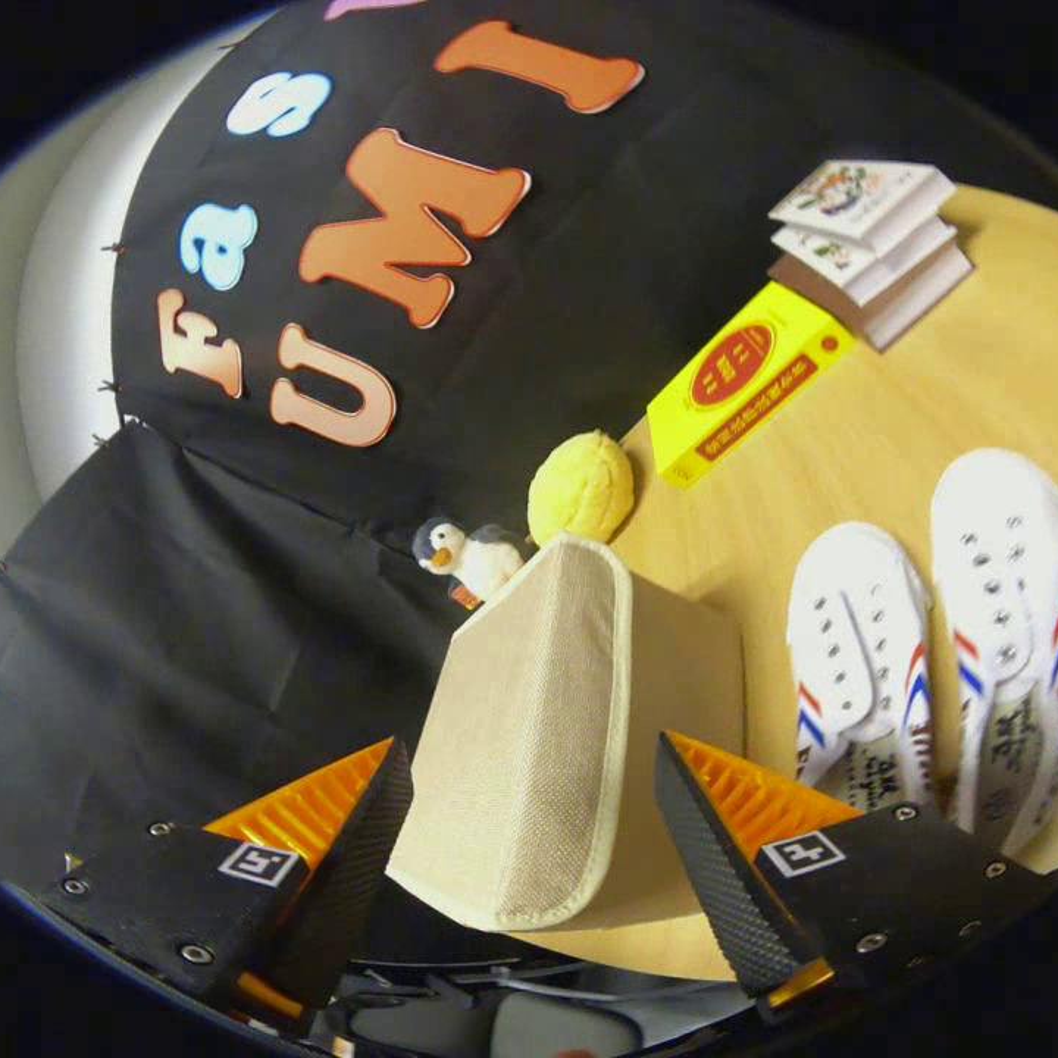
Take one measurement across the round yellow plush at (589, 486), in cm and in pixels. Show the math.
Real size ≈ 11.4 cm
Edges: (529, 491), (633, 484)
Apparent size = √((633 − 529)² + (491 − 484)²) = 104 px
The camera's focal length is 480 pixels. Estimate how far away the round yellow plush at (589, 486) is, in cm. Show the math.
Distance from the camera = focal length × real size / apparent size = 480 × 11.4 / 104 = 52.6 cm
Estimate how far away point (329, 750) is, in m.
0.856
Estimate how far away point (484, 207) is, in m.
0.503
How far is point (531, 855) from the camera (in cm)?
14.1
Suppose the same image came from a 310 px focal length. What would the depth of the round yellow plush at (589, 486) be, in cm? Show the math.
Distance from the camera = focal length × real size / apparent size = 310 × 11.4 / 104 = 34.0 cm
